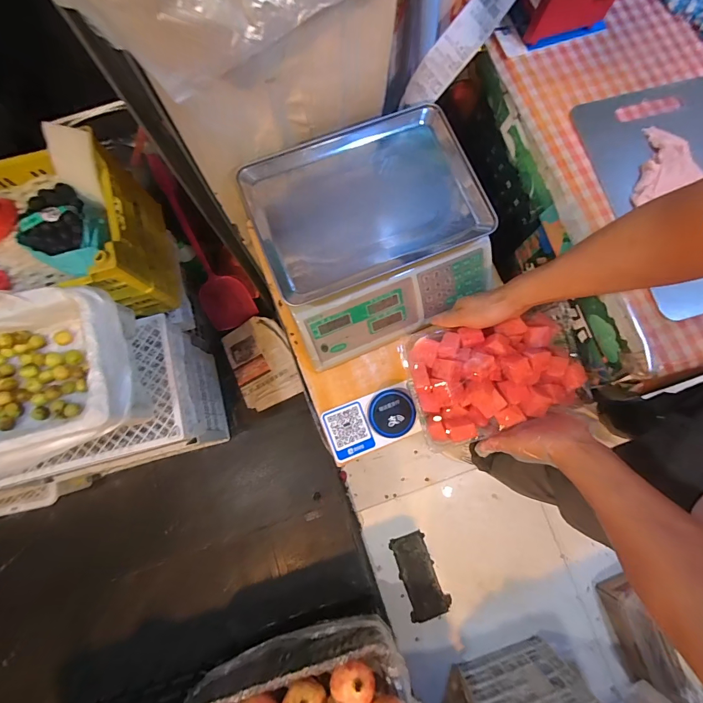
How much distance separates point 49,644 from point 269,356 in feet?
3.374

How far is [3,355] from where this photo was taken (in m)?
0.762

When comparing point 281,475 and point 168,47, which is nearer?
point 168,47

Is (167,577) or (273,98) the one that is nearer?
(273,98)

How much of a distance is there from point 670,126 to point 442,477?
3.391ft

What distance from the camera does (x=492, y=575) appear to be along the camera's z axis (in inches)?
46.20

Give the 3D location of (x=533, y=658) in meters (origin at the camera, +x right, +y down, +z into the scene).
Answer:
(0.514, 0.868, 1.030)

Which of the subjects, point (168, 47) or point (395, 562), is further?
point (395, 562)

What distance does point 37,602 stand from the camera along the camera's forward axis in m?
1.079

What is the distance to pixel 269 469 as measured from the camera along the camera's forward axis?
1.163m

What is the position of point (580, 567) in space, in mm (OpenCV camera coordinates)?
(733, 692, 1169)

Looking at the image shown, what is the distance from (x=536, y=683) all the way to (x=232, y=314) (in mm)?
1343

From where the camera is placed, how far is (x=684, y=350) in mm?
457

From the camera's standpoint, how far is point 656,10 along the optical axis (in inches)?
22.40

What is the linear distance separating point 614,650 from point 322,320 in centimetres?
142.0

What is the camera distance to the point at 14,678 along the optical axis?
1.022 meters

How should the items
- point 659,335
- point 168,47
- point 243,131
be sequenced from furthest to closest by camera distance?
point 243,131 → point 659,335 → point 168,47

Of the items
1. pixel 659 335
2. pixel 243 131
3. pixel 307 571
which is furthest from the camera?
pixel 307 571

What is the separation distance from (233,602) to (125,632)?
1.029ft

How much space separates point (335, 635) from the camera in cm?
89.0

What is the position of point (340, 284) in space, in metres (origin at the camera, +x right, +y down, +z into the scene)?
(-0.016, -0.098, 0.528)

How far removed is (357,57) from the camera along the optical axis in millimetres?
506

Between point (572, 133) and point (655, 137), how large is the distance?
0.109 metres
